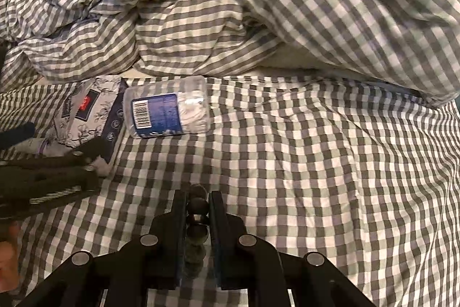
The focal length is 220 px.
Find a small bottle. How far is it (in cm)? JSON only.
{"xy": [161, 107], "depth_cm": 22.0}
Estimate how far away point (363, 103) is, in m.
0.23
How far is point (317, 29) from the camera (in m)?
0.17
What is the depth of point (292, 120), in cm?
24.2
